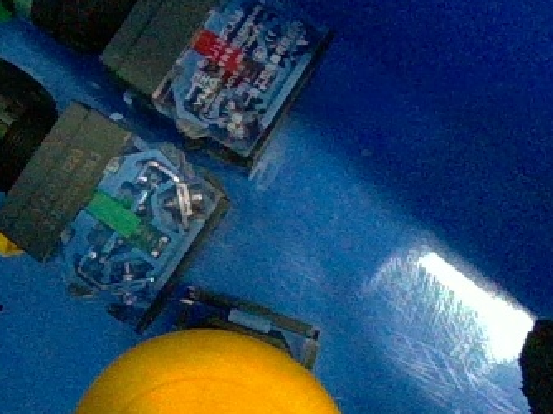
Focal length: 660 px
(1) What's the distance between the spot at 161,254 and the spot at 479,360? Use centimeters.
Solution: 7.8 centimeters
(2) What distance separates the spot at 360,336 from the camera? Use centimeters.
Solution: 15.9 centimeters
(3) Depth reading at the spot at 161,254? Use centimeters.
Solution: 13.3 centimeters
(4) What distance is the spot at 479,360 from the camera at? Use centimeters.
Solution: 15.9 centimeters
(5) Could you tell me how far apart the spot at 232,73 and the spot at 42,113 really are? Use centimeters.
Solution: 4.3 centimeters
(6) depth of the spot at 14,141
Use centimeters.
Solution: 13.5 centimeters
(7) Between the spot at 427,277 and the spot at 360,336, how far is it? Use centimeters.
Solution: 2.1 centimeters
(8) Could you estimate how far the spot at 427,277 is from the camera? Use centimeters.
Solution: 16.1 centimeters
